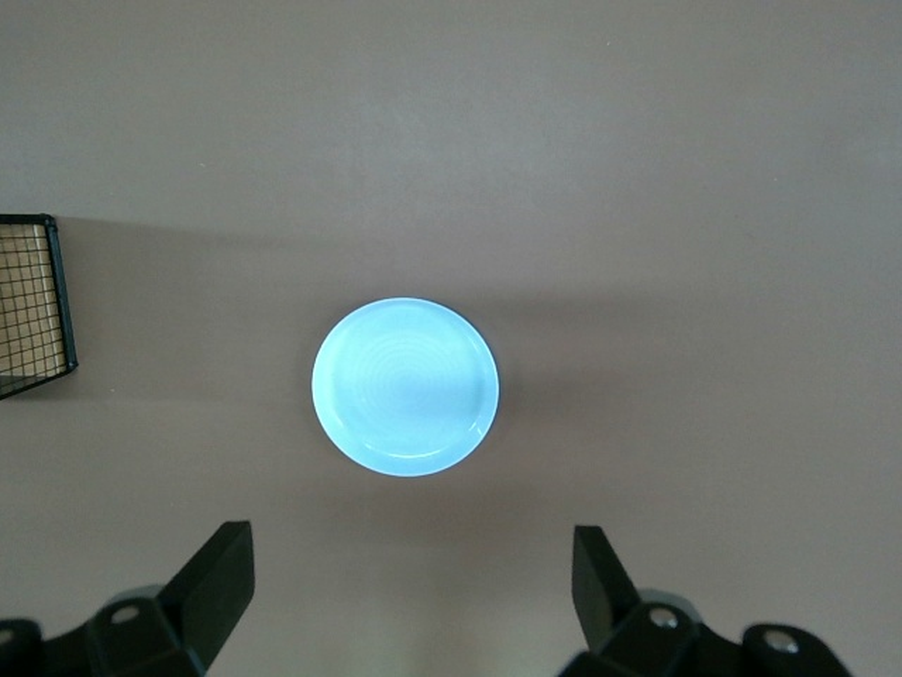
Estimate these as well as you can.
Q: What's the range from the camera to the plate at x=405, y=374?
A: Approx. 55.0 cm.
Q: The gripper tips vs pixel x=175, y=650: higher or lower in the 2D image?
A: Higher.
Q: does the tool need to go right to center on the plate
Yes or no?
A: No.
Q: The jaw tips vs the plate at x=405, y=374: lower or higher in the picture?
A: Lower.
